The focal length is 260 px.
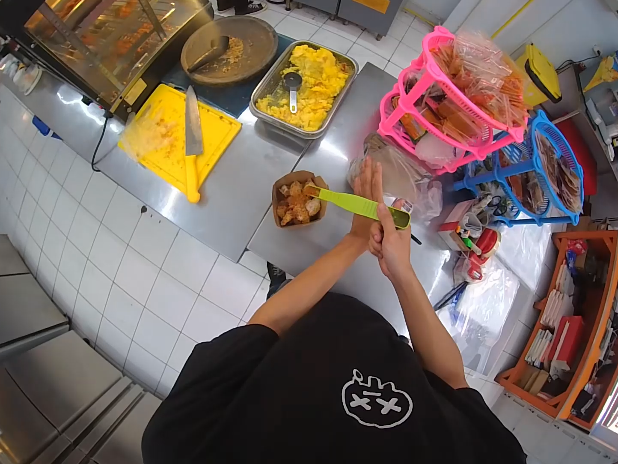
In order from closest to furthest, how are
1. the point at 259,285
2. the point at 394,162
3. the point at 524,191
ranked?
1. the point at 394,162
2. the point at 524,191
3. the point at 259,285

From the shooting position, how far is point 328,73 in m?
0.626

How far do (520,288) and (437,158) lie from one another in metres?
0.614

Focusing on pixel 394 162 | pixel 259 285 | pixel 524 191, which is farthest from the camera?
pixel 259 285

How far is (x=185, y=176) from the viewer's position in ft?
2.083

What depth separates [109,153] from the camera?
63.1 cm

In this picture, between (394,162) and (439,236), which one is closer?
(394,162)

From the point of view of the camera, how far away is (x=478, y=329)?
69.9 cm

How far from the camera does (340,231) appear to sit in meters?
0.727

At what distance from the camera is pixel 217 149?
2.184 feet

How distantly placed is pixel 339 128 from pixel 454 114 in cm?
32.9

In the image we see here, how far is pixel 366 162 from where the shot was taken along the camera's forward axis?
21.21 inches

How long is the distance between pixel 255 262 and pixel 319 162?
3.088 feet

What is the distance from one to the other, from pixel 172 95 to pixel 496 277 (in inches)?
47.47

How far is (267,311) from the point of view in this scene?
16.74 inches

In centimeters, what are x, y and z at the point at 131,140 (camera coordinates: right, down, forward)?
(-51.2, -26.5, 60.0)

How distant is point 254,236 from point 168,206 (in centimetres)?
26.7

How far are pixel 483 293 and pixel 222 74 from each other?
3.457 ft

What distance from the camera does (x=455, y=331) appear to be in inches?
27.44

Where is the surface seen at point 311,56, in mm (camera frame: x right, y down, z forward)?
(10, -501, 632)

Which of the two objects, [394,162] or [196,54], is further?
[196,54]

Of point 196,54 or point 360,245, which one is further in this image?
point 196,54

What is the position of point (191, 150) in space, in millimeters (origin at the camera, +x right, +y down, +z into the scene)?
(-318, -223, 640)
